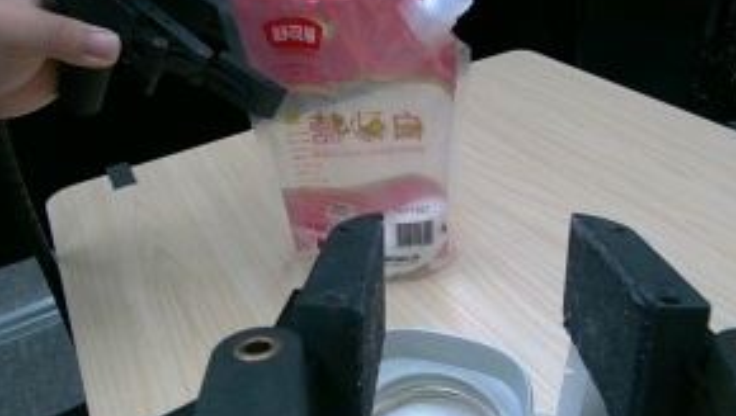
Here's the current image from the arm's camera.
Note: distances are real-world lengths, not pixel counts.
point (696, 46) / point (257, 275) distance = 146.3 centimetres.
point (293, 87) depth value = 33.9 centimetres.
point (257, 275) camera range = 42.0 centimetres.
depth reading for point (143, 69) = 31.9 centimetres.
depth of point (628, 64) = 150.7 centimetres.
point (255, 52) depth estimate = 32.9 centimetres.
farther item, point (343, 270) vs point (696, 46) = Point (696, 46).
